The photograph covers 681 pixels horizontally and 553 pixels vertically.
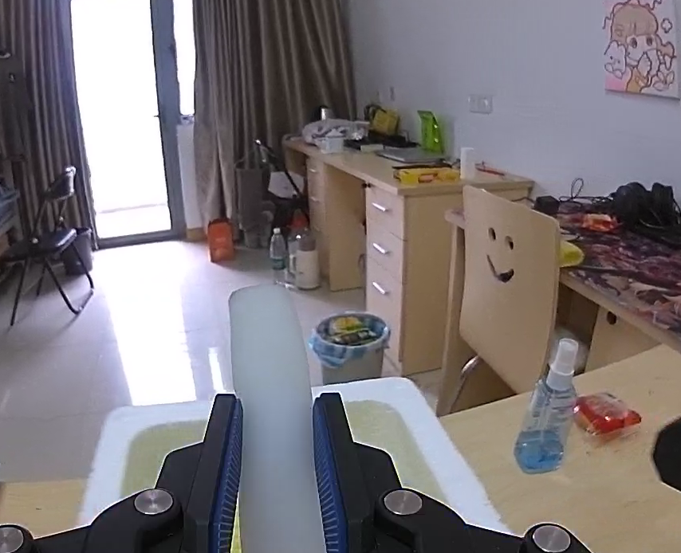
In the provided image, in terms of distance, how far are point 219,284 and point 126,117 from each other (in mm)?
1555

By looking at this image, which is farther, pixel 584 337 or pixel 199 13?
pixel 199 13

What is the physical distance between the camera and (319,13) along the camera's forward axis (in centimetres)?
318.6

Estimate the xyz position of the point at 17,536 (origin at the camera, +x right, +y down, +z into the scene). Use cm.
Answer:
(-4.9, 4.1, 5.6)

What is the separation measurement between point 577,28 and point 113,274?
287.5 centimetres

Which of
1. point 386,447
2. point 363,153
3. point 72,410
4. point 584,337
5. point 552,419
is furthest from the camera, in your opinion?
point 363,153

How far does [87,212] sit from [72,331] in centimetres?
132.6

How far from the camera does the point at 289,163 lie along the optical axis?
10.702 ft

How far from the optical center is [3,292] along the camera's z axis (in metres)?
2.637

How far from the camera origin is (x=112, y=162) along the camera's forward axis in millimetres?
3288

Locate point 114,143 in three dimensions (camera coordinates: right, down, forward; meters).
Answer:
(-1.637, -0.996, 3.244)

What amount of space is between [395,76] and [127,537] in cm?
297.7

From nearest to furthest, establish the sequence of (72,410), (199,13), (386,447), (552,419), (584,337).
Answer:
(386,447), (552,419), (584,337), (72,410), (199,13)

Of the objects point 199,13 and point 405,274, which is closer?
point 405,274

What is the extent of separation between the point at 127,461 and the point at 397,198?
1539mm

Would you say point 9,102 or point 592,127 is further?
point 9,102

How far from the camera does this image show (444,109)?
2312 mm

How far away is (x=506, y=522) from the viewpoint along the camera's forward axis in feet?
1.172

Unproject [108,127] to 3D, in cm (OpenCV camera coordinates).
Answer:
(-166.6, -111.0, 319.0)

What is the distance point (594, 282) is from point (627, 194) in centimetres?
43.6

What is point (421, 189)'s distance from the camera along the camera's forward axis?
1.621 metres

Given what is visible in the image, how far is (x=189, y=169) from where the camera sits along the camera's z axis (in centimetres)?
344.1

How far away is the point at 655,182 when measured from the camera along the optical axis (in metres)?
1.085
